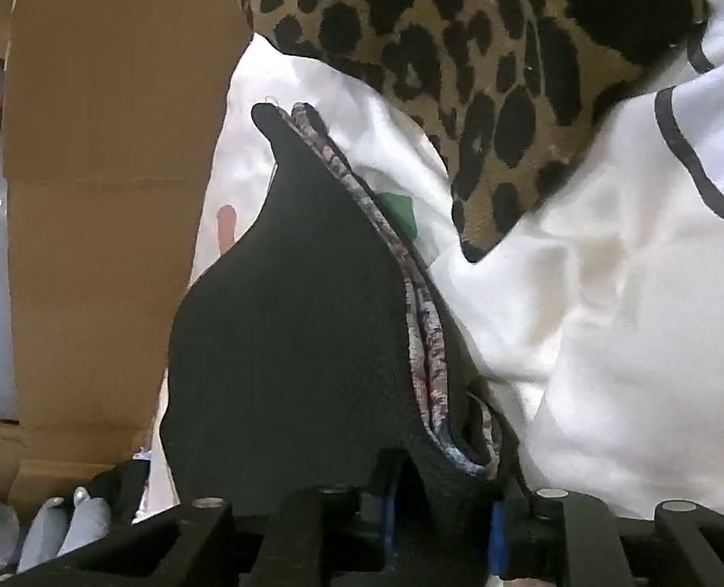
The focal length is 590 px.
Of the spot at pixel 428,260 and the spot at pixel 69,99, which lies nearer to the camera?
spot at pixel 428,260
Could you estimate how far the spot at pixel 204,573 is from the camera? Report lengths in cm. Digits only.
7.0
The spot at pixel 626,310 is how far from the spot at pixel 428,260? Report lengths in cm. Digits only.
6.2
